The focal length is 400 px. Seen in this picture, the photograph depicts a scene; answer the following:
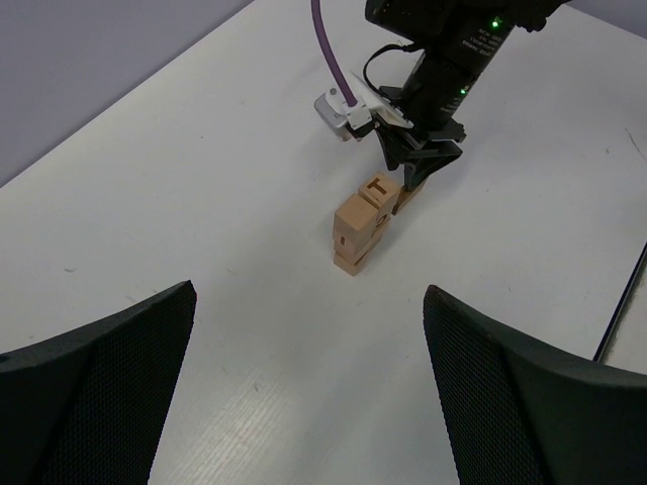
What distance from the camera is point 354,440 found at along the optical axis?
391mm

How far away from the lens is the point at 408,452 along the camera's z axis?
0.387 metres

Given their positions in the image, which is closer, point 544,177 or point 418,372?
point 418,372

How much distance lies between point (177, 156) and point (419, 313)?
0.375 meters

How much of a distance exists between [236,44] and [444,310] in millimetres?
634

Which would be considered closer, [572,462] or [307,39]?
[572,462]

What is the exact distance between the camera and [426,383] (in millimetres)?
415

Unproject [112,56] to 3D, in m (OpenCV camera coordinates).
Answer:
(-0.284, -0.257, 0.531)

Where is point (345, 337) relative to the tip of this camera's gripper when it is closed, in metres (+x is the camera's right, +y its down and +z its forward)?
(0.031, 0.084, 0.285)

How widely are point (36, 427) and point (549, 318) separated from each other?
49.2cm

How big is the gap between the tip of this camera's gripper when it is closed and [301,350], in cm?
29.5

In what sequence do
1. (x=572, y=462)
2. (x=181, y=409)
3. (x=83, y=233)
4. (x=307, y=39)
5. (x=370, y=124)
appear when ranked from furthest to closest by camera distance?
(x=307, y=39) > (x=83, y=233) > (x=181, y=409) > (x=370, y=124) > (x=572, y=462)

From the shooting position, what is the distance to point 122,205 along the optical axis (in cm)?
50.0

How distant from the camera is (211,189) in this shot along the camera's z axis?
1.681 ft

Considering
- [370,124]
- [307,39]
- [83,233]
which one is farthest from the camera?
[307,39]

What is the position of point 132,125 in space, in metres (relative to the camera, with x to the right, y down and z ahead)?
(-0.267, -0.169, 0.555)

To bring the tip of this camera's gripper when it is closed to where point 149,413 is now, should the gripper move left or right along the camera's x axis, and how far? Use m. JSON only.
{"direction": "left", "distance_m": 0.044}

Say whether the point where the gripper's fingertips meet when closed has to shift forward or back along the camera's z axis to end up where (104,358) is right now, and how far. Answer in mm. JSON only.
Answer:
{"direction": "back", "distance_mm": 59}

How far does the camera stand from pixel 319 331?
1.430 ft

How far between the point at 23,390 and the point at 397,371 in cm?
39.3

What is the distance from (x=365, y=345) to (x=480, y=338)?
348 mm

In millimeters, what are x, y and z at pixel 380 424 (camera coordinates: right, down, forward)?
(59, 182, 397)

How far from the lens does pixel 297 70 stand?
0.606 m

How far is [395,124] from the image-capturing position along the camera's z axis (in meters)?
0.386

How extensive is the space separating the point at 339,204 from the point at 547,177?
28.7cm

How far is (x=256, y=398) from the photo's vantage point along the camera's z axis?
1.331 feet

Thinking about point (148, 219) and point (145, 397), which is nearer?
point (145, 397)
